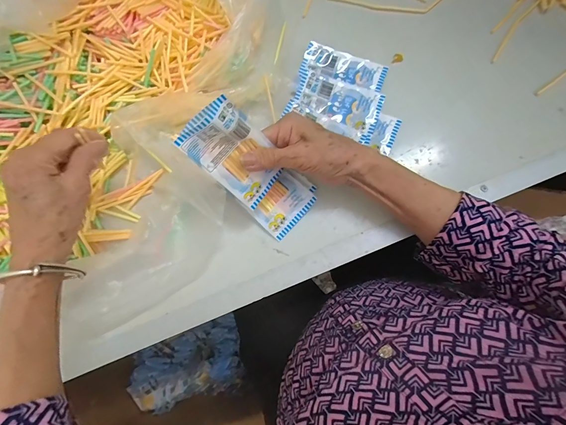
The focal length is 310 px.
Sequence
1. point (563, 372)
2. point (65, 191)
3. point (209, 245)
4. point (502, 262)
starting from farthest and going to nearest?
point (209, 245) → point (502, 262) → point (65, 191) → point (563, 372)

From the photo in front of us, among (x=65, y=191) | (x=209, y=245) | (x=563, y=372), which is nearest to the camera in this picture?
(x=563, y=372)

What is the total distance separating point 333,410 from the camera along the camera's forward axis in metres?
0.253

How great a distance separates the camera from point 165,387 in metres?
0.848

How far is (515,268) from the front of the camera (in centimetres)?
28.9

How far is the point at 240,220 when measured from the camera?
0.363 meters

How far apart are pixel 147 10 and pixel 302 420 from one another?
0.494m

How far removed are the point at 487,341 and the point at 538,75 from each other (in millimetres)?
382

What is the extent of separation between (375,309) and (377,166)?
6.65 inches

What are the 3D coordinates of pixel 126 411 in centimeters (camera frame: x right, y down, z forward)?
(-42.5, 54.0, 83.1)

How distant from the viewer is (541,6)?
391mm

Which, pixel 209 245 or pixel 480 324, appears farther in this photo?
pixel 209 245

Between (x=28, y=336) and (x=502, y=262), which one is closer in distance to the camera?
(x=28, y=336)

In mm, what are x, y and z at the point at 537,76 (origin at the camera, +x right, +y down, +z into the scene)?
(347, -184, 418)

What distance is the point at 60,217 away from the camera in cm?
24.6

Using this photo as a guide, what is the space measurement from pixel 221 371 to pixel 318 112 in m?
0.728

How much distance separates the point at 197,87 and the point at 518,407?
419 mm

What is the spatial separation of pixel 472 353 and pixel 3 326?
352 mm

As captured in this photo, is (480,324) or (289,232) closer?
(480,324)

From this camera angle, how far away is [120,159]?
1.259 feet

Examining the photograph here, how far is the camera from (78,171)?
27.2 cm

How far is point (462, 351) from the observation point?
0.246 meters

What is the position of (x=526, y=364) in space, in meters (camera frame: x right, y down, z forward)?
(0.162, 0.101, 0.204)
